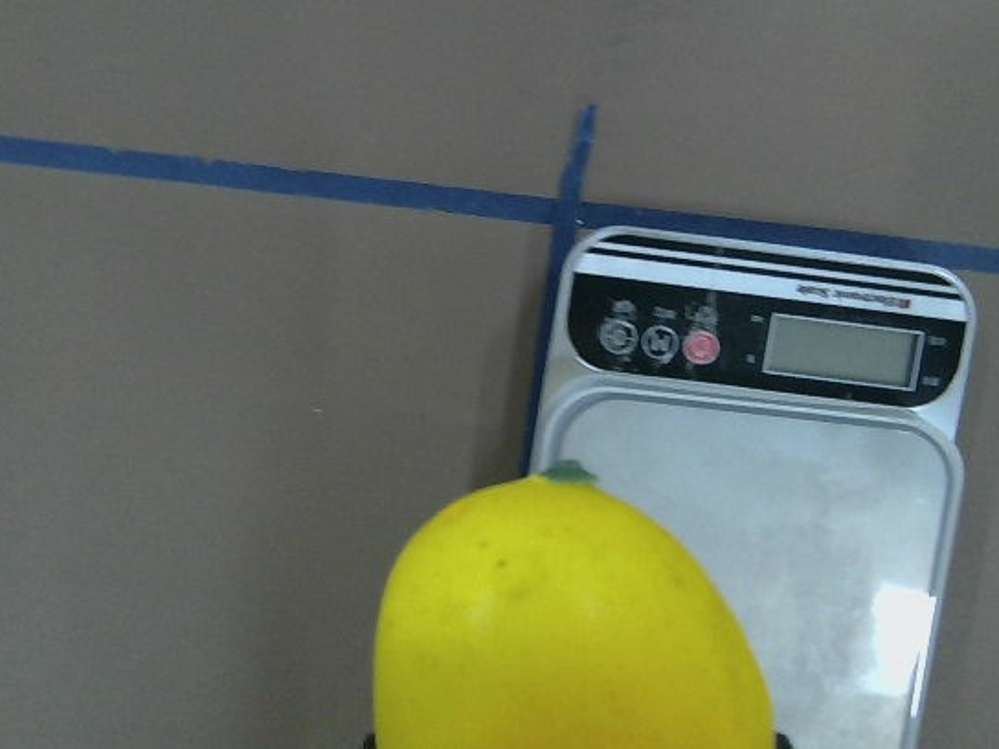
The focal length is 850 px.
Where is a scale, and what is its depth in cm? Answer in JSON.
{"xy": [759, 391], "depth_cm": 30.1}
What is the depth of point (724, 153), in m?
0.32
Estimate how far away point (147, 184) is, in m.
0.32
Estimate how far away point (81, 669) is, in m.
0.33
